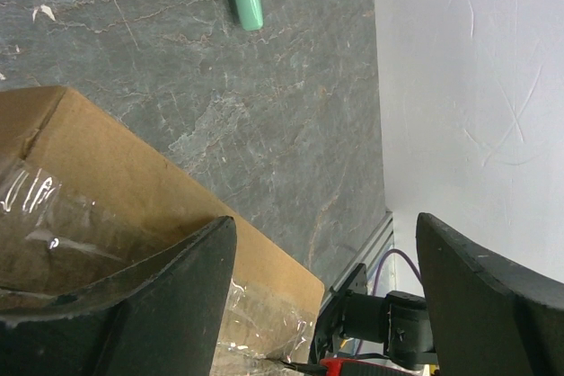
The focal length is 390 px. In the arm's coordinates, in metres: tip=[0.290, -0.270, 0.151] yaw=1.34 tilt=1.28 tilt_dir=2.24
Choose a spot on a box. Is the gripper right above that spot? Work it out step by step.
Box: pixel (34, 131)
Where the gripper would land: (77, 205)
Error right in the picture ≈ -0.081 m
Error up in the picture ≈ 0.031 m
Picture right, in the arm's axes = (cos(yaw), sin(yaw)) = (cos(1.34), sin(1.34)) = (0.229, 0.973)
Picture up, in the arm's axes = (-sin(yaw), cos(yaw)) = (-0.973, 0.229)
Move = error right × picture right + error up × picture up = -0.081 × (0.229, 0.973) + 0.031 × (-0.973, 0.229) = (-0.049, -0.072) m
Goal = tip + move = (0.290, -0.270) + (-0.049, -0.072) = (0.241, -0.342) m
Length of the move = √((-0.049)² + (-0.072)²) = 0.087 m
Lined up (within 0.02 m)? 0.087 ≥ 0.02, so no
